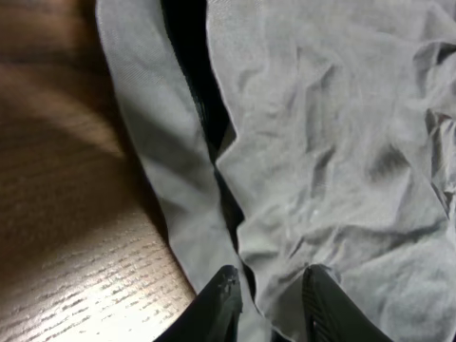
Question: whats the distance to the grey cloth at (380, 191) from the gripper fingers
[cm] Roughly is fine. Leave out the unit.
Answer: 14

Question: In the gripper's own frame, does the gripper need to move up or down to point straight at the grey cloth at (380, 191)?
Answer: down

